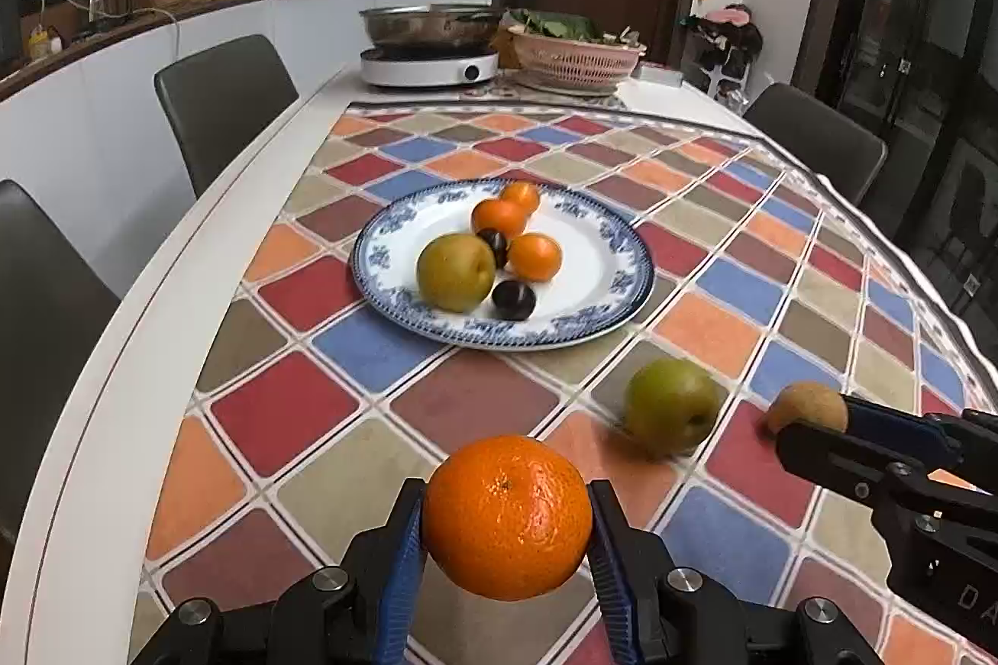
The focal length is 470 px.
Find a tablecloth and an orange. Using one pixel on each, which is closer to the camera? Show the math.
Tablecloth: at (734, 534), depth ≈ 20.3 cm
Orange: at (508, 517), depth ≈ 9.0 cm
Comparison: 9.0 < 20.3
Closer: orange
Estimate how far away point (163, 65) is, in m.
0.746
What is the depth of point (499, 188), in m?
0.396
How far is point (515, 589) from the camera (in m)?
0.090
